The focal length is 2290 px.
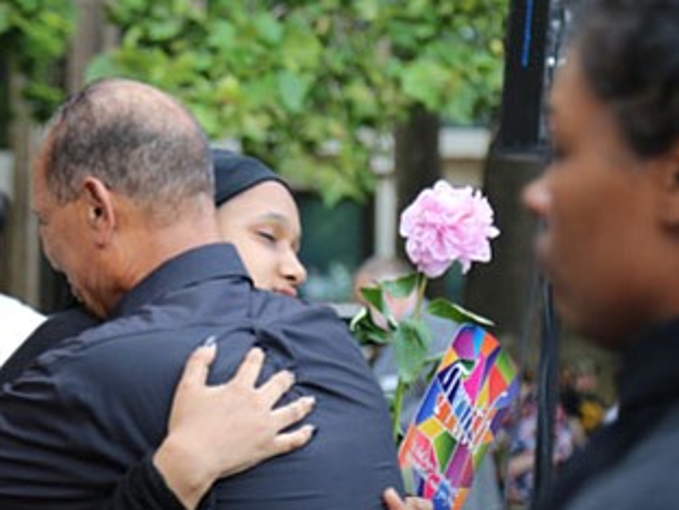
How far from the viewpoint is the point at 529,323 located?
5576mm

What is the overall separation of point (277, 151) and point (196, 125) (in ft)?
34.9

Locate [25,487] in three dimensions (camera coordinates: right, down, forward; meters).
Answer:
(-0.43, 0.32, 3.10)

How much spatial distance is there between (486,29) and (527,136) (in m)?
7.49

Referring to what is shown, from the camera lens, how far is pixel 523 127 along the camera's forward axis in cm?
510

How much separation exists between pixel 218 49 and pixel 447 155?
28.6 metres

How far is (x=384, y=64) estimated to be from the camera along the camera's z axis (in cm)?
1296

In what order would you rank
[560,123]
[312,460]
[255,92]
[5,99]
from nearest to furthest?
[560,123] < [312,460] < [255,92] < [5,99]

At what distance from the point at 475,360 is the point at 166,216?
0.81m

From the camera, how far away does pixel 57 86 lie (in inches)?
1237

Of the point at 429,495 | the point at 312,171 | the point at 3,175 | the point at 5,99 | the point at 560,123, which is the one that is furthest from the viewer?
the point at 3,175

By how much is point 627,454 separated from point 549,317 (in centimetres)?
321

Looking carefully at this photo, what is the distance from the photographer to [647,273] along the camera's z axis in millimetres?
1771

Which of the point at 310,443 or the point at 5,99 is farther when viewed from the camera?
the point at 5,99

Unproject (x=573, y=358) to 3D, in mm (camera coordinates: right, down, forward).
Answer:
(1796, 795, 17760)

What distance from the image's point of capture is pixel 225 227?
429cm

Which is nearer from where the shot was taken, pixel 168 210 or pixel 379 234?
pixel 168 210

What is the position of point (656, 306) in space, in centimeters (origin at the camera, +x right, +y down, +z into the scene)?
(24, 4, 178)

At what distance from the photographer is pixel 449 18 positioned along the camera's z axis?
12241mm

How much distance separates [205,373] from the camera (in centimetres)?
312

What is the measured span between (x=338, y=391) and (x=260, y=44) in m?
8.48

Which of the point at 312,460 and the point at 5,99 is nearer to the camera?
the point at 312,460

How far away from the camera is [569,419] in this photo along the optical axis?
46.2 ft
